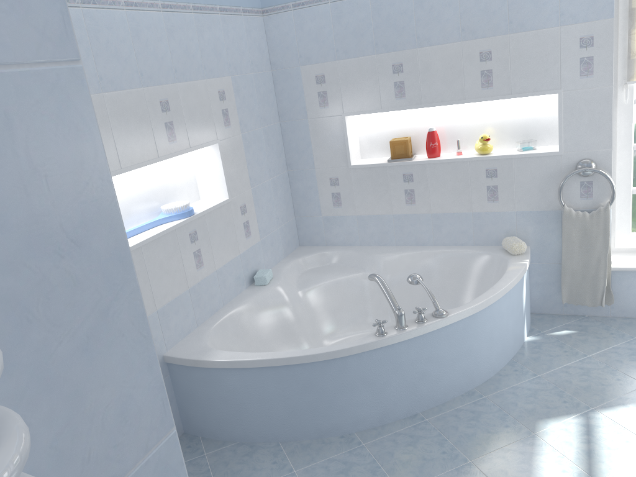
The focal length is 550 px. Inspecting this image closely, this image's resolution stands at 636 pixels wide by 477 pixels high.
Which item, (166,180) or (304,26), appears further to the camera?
(304,26)

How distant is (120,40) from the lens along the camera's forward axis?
240 centimetres

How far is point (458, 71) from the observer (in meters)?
3.15

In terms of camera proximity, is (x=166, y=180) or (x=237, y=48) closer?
(x=166, y=180)

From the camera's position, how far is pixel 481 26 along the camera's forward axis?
9.94ft

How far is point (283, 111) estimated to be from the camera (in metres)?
3.67

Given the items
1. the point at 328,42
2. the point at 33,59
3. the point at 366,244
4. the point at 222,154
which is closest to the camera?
the point at 33,59

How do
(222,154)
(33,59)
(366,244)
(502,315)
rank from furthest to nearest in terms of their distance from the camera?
1. (366,244)
2. (222,154)
3. (502,315)
4. (33,59)

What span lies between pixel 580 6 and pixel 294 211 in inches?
82.6

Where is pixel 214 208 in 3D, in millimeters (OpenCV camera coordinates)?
(-565, -161, 3007)

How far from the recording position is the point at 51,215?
398 millimetres

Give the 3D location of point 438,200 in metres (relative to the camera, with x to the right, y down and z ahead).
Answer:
(0.76, -0.24, 3.44)

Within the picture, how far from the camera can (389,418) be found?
102 inches

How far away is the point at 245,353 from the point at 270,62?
1.98 m

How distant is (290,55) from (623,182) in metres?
2.14

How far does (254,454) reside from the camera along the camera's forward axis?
253 cm

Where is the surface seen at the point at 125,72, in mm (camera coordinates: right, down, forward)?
(-847, -727, 2419)

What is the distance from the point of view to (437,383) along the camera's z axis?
2653 mm

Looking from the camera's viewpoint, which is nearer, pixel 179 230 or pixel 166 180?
pixel 179 230

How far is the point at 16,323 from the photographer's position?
0.37 m

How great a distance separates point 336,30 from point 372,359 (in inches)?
79.1

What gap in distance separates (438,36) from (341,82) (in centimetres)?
65

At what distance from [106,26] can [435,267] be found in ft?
7.42
